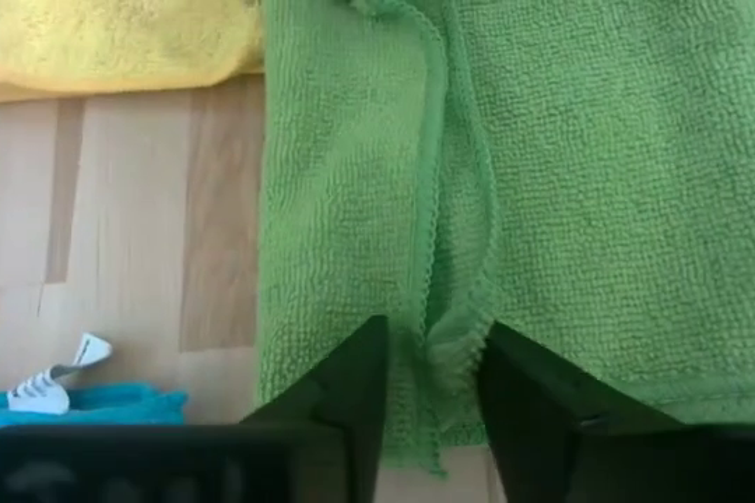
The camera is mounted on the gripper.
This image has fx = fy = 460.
[request] Left or right: which way does the green towel at (547, 165) travel to reach the yellow towel at (25, 49) in this shot?
[reply] Left.
[request] Quick question: up or down in the image to get the gripper closer to the yellow towel at (25, 49)?
[reply] Up.
[request] Which way, up or down in the image, would the green towel at (547, 165) have to slide to end up at the yellow towel at (25, 49)?
[reply] Up.
